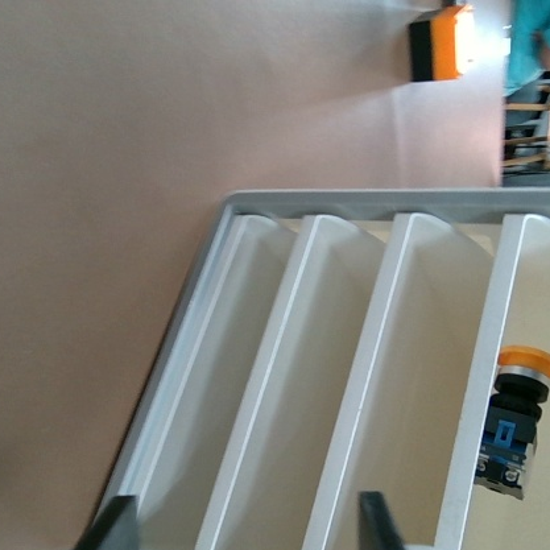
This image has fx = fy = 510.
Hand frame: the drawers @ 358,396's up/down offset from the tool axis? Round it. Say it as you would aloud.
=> One centimetre up.
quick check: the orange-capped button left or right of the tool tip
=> Right.
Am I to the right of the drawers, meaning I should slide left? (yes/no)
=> No.
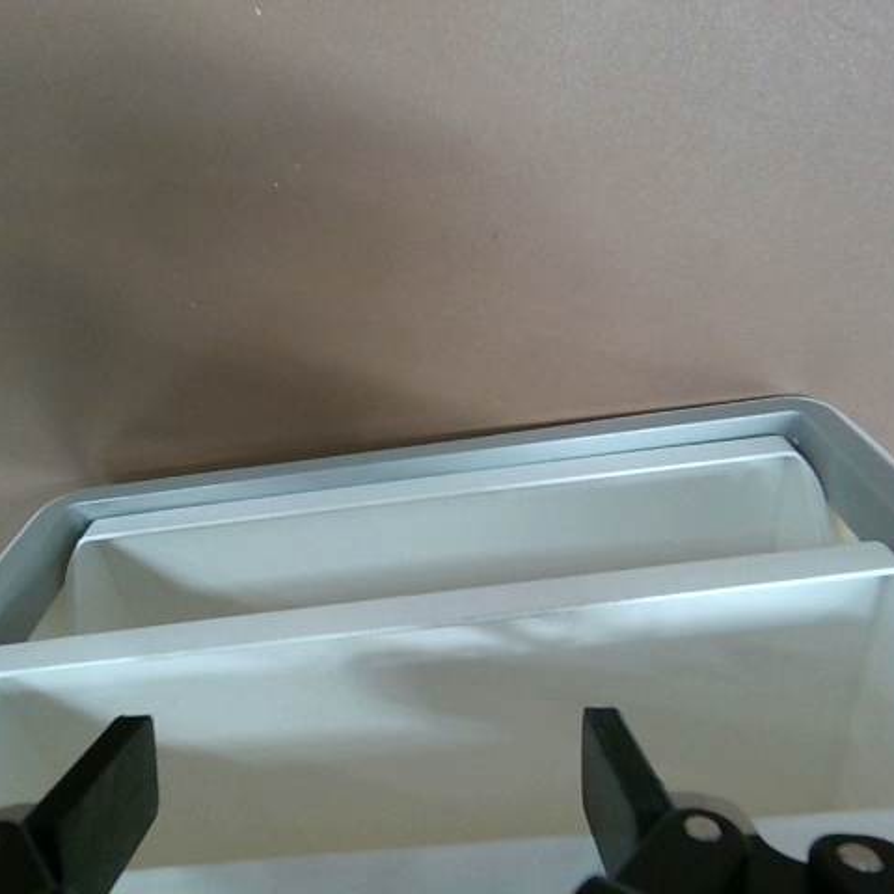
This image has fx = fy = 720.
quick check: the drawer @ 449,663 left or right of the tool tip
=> Right.
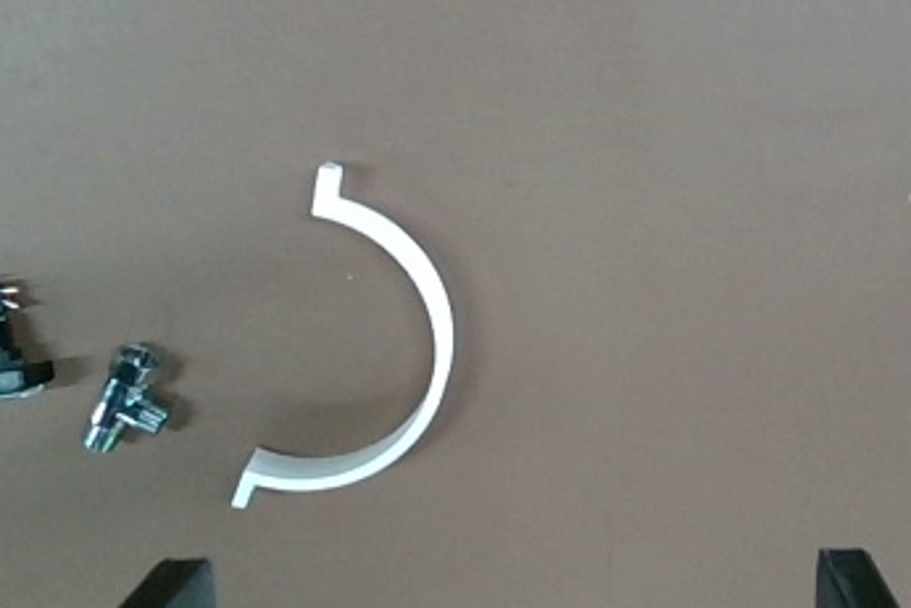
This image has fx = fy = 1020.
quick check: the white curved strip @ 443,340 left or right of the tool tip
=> Left.
